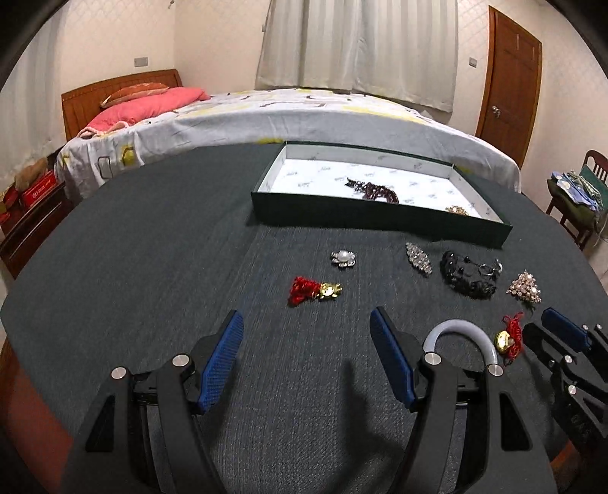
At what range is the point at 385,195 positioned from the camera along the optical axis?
298 millimetres

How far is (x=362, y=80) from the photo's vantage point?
4.806 ft

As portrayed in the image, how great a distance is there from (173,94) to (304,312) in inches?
62.83

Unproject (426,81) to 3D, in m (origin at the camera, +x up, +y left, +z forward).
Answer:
(1.436, -0.987, 1.344)

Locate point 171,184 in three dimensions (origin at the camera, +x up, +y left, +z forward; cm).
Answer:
(12.0, 23.4, 34.0)

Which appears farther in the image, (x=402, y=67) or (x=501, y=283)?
(x=402, y=67)

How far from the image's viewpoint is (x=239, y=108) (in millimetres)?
620

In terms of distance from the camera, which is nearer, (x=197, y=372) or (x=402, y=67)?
(x=197, y=372)

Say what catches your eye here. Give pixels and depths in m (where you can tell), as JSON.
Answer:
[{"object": "green tray", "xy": [380, 222], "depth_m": 0.234}, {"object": "bed", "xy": [304, 113], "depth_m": 0.548}, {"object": "crystal brooch", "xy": [418, 258], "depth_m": 0.205}, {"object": "chair", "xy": [575, 211]}, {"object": "pearl brooch", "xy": [342, 259], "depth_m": 0.204}, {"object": "wooden door", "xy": [509, 87]}]

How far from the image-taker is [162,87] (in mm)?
994

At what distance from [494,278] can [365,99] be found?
1.469 m

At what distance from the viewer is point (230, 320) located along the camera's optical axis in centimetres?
10.3

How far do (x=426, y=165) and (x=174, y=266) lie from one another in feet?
1.436

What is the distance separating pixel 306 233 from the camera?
0.773 feet

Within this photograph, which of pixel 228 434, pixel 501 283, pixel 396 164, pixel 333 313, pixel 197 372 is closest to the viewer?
pixel 197 372

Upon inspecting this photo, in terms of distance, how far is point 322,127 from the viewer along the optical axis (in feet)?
1.830

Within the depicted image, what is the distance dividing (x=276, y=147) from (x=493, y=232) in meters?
0.491

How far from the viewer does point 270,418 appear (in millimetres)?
109
